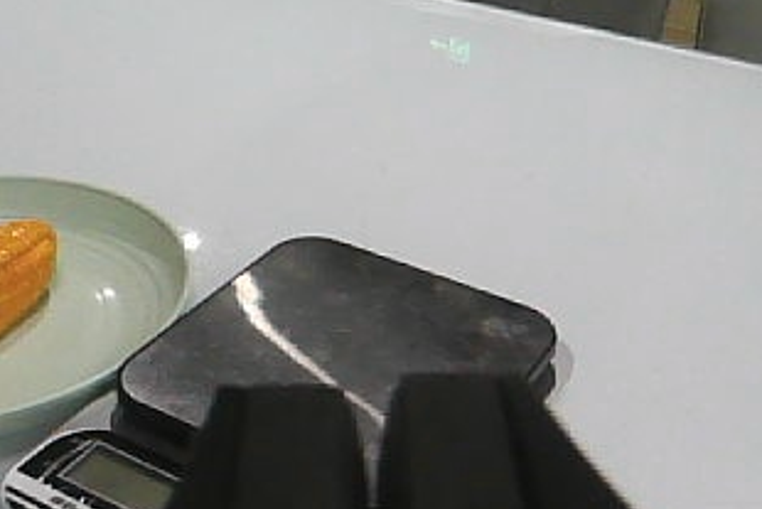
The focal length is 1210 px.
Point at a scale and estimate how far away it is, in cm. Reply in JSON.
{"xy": [320, 313], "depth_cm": 49.9}
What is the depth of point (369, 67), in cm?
85.2
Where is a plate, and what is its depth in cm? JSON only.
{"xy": [119, 284], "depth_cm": 56.7}
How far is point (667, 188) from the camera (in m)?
0.699
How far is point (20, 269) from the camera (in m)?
0.525
